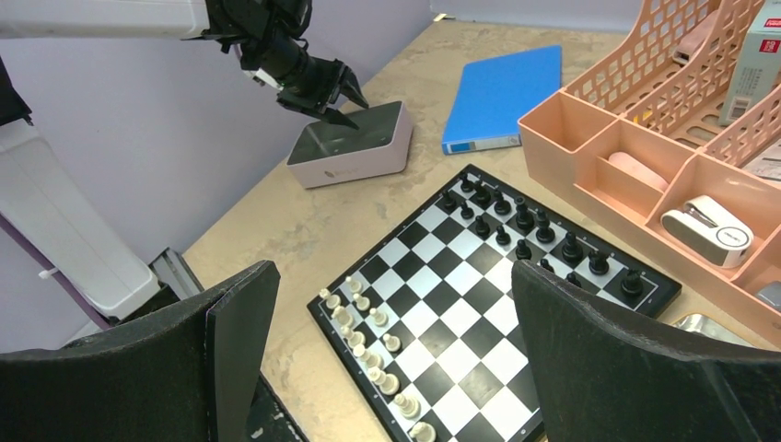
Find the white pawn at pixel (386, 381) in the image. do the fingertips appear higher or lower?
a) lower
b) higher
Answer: b
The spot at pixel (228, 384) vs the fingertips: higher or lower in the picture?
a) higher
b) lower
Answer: b
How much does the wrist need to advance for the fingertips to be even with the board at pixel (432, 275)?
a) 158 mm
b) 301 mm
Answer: a
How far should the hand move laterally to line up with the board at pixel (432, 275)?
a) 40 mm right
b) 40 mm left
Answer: a
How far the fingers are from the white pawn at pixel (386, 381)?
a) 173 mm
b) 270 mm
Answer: b
